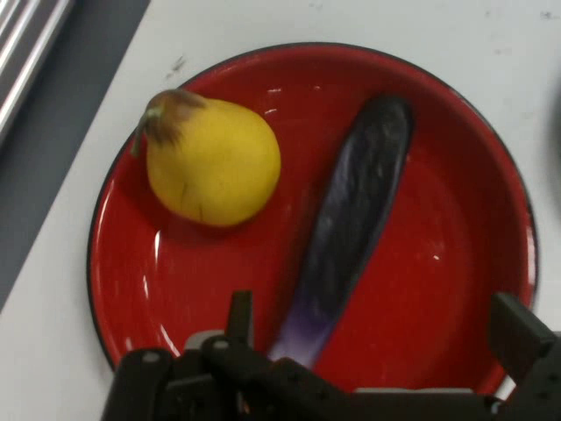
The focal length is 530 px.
What's the camera's distance to point (x=60, y=73) (inches)?
15.4
Checking: how far is the pear seen at (x=210, y=162) from my camera right now (inches)?
11.1
From the camera, how far is the eggplant seen at (x=351, y=228) (inches)?
11.8
Can you tell me which is farther away, point (x=504, y=217) or point (x=489, y=69)?
point (x=489, y=69)
